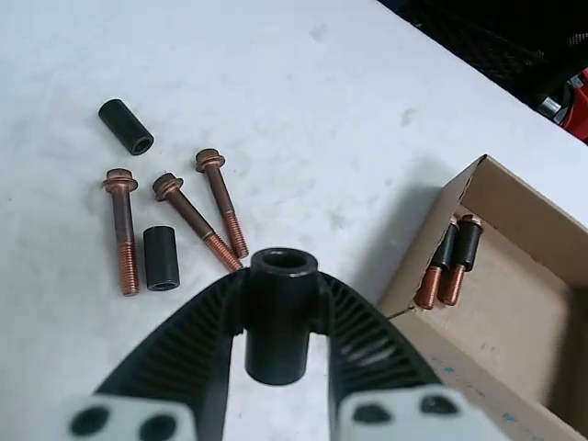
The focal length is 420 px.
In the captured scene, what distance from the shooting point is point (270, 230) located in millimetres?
261

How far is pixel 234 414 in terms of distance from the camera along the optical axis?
0.207 m

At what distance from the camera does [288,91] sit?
1.046ft

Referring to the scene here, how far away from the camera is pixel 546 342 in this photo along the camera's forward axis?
0.878 feet

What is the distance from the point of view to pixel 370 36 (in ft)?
1.223

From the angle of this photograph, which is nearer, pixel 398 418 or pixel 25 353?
pixel 398 418

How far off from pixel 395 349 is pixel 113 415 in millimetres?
59

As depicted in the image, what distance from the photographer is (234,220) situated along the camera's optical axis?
0.246 meters

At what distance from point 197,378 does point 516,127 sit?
14.76 inches

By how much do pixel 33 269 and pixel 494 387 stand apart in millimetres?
239

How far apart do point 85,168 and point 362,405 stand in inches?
8.96

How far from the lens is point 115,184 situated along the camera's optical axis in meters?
0.236

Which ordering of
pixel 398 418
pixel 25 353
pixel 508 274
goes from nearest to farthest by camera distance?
pixel 398 418
pixel 25 353
pixel 508 274

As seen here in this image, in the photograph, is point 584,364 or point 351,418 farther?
point 584,364

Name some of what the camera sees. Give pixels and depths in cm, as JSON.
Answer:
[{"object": "upright black sleeve", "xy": [278, 354], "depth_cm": 12.0}]

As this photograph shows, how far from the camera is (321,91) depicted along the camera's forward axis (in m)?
0.327

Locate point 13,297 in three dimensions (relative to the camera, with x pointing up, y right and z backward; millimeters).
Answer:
(-40, -137, -207)

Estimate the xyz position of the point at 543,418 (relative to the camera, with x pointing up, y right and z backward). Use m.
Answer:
(-0.096, 0.121, -0.198)
